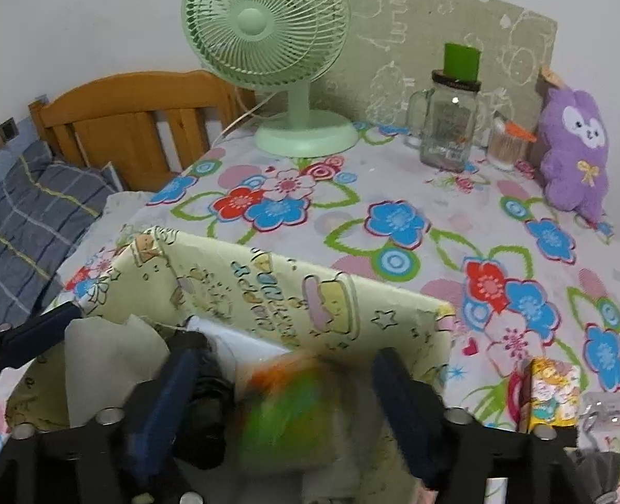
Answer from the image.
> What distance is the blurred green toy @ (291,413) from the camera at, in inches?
6.4in
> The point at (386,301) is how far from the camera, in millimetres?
157mm
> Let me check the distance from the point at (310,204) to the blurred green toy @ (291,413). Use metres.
0.263m
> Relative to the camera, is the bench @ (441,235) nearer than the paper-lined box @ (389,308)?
No
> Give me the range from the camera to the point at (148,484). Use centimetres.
6.0cm
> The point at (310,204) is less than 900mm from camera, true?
Yes
